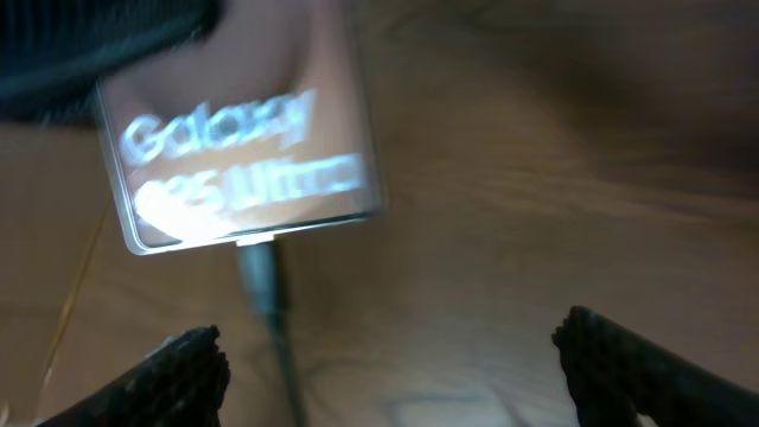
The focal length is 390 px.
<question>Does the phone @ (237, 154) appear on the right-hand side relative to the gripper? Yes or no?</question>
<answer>no</answer>
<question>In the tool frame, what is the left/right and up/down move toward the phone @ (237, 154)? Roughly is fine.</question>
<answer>4 cm to the left, 4 cm up</answer>
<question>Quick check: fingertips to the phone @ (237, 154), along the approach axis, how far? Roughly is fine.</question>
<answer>3 cm</answer>
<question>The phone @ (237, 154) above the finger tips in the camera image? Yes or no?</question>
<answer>yes</answer>
